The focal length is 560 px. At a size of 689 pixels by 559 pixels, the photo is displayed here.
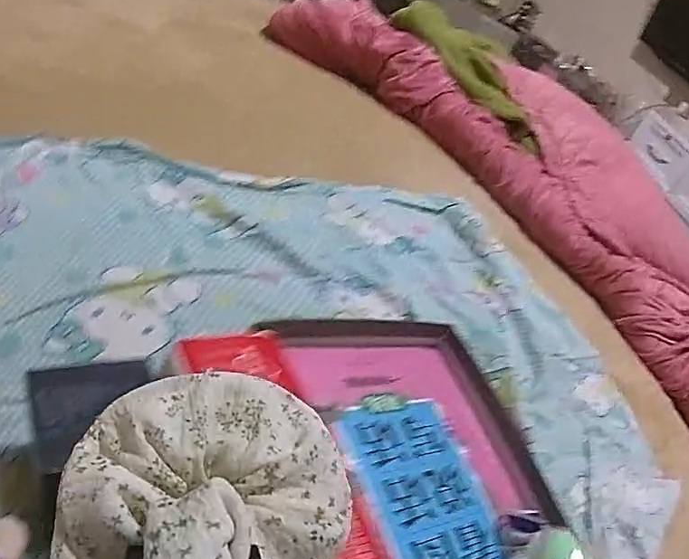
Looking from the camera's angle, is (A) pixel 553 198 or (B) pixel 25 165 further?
(A) pixel 553 198

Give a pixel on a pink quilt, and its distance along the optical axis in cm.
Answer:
[609,177], 107.9 cm

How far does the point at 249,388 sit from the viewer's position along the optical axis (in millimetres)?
146

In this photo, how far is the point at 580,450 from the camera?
0.54 meters

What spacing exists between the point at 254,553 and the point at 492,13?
3106 millimetres

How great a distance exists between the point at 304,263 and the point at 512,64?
1053 millimetres

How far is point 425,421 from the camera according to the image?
0.46 m

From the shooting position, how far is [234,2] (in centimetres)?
148.7

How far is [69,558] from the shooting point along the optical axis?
107 mm

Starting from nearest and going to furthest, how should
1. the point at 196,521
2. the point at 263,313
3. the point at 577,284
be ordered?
1. the point at 196,521
2. the point at 263,313
3. the point at 577,284

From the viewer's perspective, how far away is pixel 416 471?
410 mm

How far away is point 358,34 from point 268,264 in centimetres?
79.3

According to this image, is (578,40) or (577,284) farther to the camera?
(578,40)

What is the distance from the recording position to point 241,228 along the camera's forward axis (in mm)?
559

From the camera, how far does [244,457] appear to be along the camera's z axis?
0.13 metres

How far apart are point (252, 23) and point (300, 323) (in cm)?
113.8

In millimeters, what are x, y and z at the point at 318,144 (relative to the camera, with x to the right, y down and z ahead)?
(-31, -204, 823)

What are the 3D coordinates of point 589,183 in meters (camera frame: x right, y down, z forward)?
(0.500, -0.216, 1.041)

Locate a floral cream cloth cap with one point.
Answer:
(201, 475)

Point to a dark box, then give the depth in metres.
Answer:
(75,404), 0.262 metres
